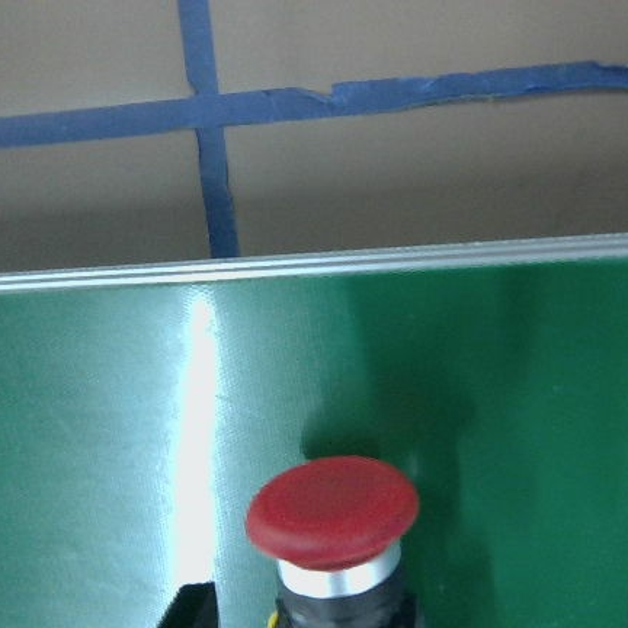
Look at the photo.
**What's the grasp width for the red button? Answer in a sentence.**
For the red button, the width is 0.038 m.

